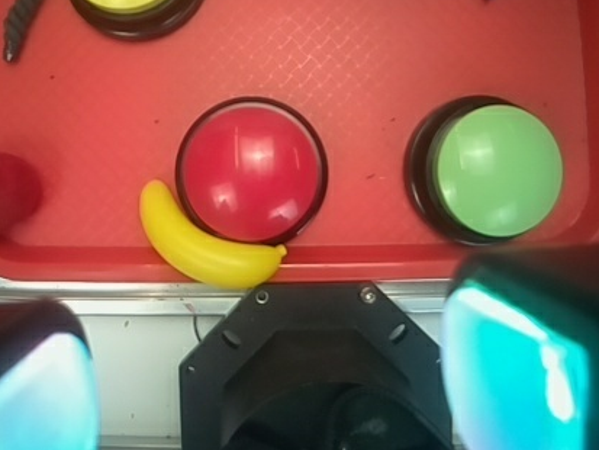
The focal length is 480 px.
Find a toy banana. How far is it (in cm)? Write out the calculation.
Position in the image: (205, 246)
Endpoints: (139, 211), (269, 279)
Span in pixels = sqrt((269 - 139)^2 + (279 - 211)^2) = 147 px
True span ≈ 8.0 cm
Depth = focal length * true span / span in pixels = 480 * 8.0 / 147 = 26.1 cm
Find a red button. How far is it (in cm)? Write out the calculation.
Position in the image: (253, 167)
Endpoints: (177, 164), (325, 176)
Span in pixels = sqrt((325 - 177)^2 + (176 - 164)^2) = 148 px
True span ≈ 7.8 cm
Depth = focal length * true span / span in pixels = 480 * 7.8 / 148 = 25.3 cm
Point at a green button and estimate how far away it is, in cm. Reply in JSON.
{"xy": [496, 167], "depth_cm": 25.0}
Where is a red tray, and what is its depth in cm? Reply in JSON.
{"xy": [312, 35], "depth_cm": 28.7}
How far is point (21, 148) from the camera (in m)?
0.274
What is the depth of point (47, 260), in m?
0.263
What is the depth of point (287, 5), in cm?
28.8
